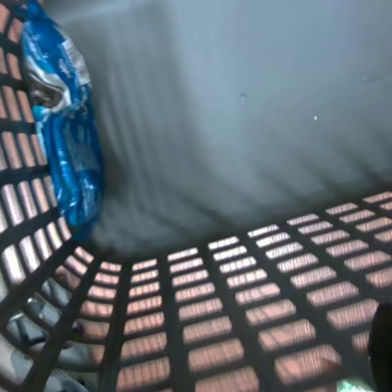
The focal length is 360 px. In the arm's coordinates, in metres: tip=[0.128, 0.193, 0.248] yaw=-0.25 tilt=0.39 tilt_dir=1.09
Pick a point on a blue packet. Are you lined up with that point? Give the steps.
Blue packet: pixel (62, 131)
Going straight down, the gripper lands at: (153, 215)
Gap right in the image ≈ -0.071 m
Gap up in the image ≈ 0.069 m
Image right, in the arm's axes = (cos(yaw), sin(yaw)) = (cos(-0.25), sin(-0.25)) = (0.969, -0.247)
Image up, in the arm's axes = (-sin(yaw), cos(yaw)) = (0.247, 0.969)
Move = gap right × image right + gap up × image up = -0.071 × (0.969, -0.247) + 0.069 × (0.247, 0.969) = (-0.052, 0.084) m
New position = tip + move = (0.128, 0.193) + (-0.052, 0.084) = (0.076, 0.277) m
Length of the move = √((-0.052)² + 0.084²) = 0.099 m
Lined up (within 0.02 m)? 0.099 ≥ 0.02, so no
